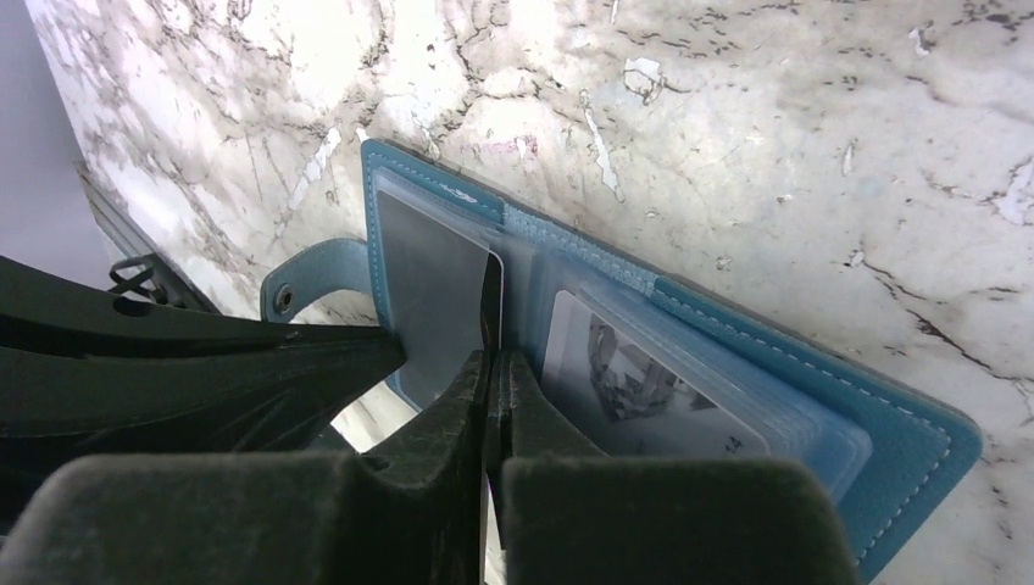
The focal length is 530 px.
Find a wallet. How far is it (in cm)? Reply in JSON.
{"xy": [679, 378], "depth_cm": 11.0}
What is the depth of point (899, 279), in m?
0.082
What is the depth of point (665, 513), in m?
0.032
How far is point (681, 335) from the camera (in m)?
0.109
